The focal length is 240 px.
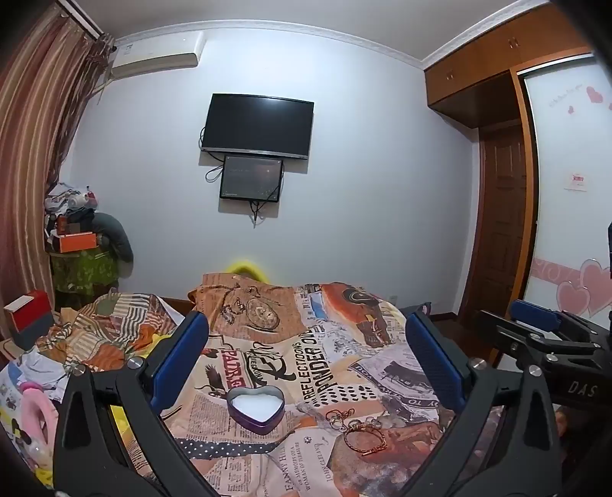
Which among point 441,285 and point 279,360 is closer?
point 279,360

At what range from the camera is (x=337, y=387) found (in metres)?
0.38

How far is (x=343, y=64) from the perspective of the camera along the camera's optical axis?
149.5cm

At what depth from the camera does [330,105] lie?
1545mm

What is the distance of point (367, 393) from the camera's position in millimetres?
358

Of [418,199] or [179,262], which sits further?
[418,199]

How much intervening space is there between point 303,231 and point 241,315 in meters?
1.01

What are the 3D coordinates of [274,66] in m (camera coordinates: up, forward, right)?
(1.384, 1.407, -0.249)

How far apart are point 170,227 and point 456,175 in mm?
2503

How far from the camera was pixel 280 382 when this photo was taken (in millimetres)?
418

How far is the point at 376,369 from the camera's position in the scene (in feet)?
1.51

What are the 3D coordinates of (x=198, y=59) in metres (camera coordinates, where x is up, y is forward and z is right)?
(1.438, 1.222, -0.831)

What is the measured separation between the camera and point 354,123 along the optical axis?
1.60 meters

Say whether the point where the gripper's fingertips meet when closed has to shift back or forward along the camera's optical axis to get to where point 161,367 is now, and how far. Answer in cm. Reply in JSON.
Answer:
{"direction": "back", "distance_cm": 6.4}

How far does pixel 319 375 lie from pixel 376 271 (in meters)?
1.48

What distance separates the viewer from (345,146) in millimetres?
1619

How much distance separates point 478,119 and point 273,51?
6.341 feet

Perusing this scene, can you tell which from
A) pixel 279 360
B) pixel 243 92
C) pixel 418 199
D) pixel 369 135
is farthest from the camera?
pixel 418 199

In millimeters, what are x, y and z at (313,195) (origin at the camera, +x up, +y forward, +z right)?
(362, 1638, 50)

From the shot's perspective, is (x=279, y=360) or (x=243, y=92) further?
(x=243, y=92)

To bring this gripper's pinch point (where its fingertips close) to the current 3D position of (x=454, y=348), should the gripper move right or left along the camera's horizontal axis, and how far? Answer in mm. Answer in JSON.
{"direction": "right", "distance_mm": 61}

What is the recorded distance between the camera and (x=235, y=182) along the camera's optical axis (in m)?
1.45

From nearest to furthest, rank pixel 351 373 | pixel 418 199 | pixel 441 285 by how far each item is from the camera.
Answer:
pixel 351 373 < pixel 418 199 < pixel 441 285

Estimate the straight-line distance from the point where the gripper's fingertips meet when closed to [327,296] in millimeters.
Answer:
898

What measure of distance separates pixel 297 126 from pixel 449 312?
2.29 meters

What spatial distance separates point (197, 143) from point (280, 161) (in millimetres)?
626

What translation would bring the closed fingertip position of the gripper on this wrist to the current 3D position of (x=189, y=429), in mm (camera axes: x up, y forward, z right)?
(-254, 120, -185)
